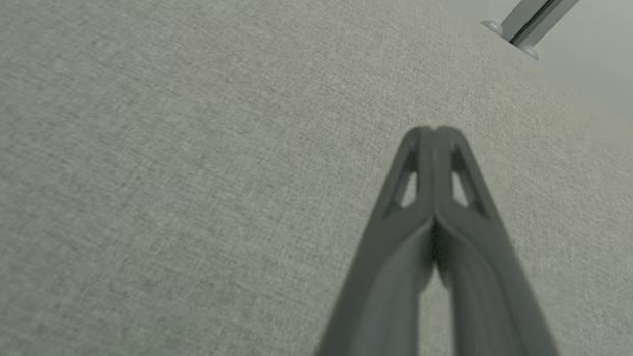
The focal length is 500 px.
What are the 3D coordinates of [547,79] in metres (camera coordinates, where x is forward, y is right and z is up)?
(0.379, 0.190, 0.080)

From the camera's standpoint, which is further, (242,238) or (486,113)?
(486,113)

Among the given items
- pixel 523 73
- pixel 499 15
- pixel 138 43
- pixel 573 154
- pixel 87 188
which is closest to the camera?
pixel 87 188

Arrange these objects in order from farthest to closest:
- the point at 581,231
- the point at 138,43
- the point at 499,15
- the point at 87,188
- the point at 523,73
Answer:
the point at 499,15, the point at 523,73, the point at 581,231, the point at 138,43, the point at 87,188

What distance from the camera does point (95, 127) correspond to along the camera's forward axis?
8.20 inches

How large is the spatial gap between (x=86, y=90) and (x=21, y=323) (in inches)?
3.49

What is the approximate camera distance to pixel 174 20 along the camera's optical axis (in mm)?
253

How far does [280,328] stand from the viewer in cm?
19.2

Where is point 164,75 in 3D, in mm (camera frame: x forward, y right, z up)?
(234, -64, 45)

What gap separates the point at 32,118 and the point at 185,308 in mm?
88

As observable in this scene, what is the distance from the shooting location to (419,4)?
1.246 ft

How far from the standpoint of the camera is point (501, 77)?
35.2 centimetres

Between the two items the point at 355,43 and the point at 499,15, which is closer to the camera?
the point at 355,43

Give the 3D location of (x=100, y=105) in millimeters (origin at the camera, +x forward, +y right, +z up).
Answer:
(215, -81, 29)

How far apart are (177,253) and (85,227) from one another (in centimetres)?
2.9

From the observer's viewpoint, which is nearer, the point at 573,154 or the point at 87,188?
the point at 87,188

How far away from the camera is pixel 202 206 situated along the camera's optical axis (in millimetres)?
206

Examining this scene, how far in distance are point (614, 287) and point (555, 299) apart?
0.172ft

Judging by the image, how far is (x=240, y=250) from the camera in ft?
0.662

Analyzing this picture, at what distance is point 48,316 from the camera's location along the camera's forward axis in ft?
0.565

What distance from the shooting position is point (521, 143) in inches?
12.04

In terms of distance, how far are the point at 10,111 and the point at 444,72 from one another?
0.758 ft

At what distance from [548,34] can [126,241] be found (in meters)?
0.671
